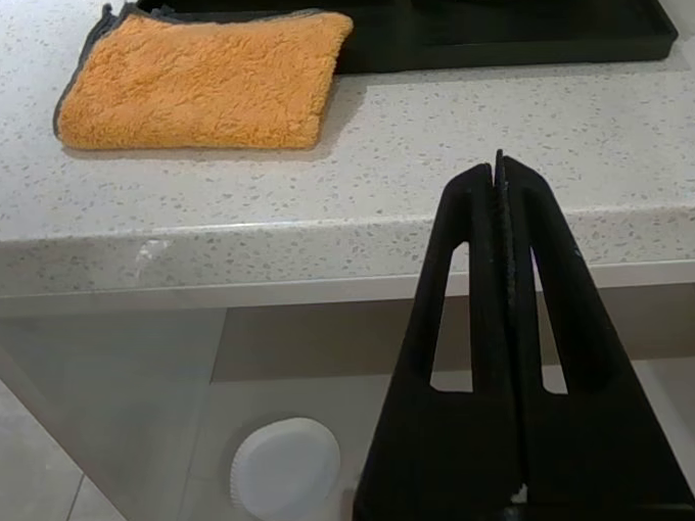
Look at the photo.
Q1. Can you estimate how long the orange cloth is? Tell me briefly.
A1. Roughly 14.7 centimeters at its longest.

